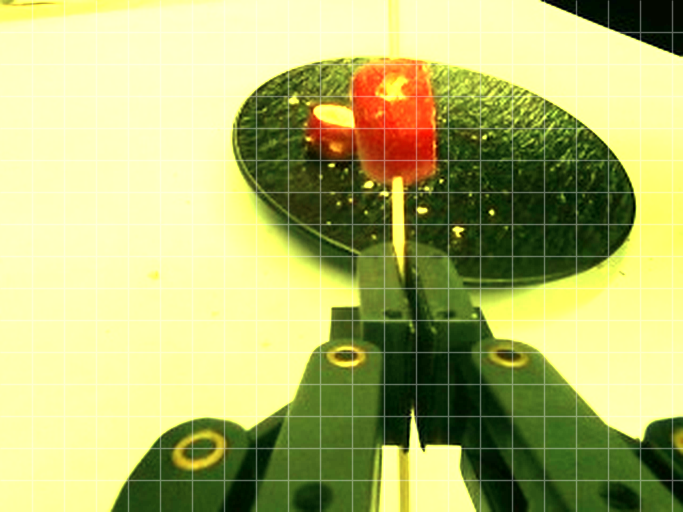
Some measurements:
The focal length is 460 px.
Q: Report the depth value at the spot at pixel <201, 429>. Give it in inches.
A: 2.4
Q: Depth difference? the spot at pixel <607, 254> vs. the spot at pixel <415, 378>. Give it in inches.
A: 4.4
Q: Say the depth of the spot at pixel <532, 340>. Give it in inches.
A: 7.2
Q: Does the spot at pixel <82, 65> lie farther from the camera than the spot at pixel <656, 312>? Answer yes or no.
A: Yes
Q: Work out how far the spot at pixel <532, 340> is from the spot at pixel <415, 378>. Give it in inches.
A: 4.8
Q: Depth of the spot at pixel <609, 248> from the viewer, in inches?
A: 7.7
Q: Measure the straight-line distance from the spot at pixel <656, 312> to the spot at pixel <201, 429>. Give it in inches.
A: 8.4
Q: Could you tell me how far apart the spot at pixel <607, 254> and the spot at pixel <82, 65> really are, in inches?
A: 13.1
